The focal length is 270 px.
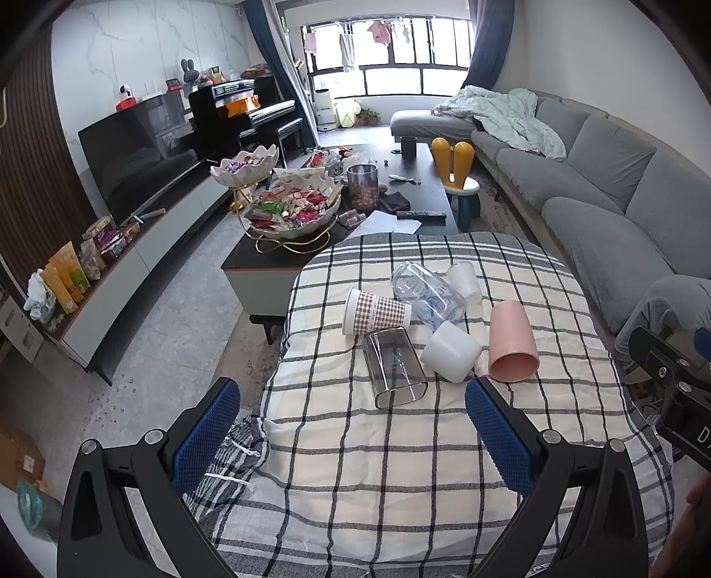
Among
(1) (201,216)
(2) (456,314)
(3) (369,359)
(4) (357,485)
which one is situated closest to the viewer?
(4) (357,485)

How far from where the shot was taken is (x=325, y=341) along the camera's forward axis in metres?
0.418

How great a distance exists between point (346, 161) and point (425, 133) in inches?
58.59

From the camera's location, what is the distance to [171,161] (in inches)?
61.44

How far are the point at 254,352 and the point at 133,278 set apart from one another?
2.802 feet

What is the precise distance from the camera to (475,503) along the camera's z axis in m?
0.228

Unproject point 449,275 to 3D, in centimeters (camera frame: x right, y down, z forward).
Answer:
(16.7, -4.5, 44.8)

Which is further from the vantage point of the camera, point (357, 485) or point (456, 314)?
point (456, 314)

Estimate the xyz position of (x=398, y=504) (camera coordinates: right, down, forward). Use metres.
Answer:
(0.053, 0.230, 0.245)

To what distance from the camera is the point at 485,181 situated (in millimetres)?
1884

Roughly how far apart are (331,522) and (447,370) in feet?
0.773

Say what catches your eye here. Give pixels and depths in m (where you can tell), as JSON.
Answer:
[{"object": "pink cup", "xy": [512, 341], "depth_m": 0.303}, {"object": "white cup", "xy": [450, 351], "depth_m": 0.320}, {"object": "small frosted cup", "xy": [465, 278], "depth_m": 0.423}, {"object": "checked tablecloth", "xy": [400, 467], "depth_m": 0.278}, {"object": "smoky clear square cup", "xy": [393, 367]}, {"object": "checked paper cup", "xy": [376, 311], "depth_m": 0.375}]

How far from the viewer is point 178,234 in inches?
56.75

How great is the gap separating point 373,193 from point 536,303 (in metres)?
0.602

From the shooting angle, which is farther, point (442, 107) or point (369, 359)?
point (442, 107)

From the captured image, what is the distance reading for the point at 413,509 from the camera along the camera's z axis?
0.238 m

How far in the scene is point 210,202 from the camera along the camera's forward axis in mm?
1720

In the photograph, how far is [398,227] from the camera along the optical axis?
0.762 metres
